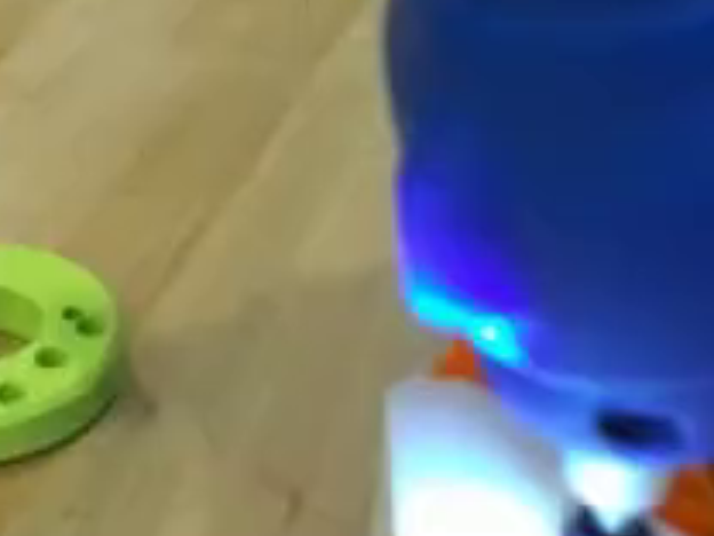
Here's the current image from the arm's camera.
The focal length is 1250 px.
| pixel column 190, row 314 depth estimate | 43.7 cm |
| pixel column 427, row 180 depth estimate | 9.0 cm |
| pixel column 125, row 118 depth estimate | 53.9 cm |
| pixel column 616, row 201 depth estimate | 8.3 cm |
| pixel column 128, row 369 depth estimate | 41.2 cm |
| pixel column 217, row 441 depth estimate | 39.0 cm |
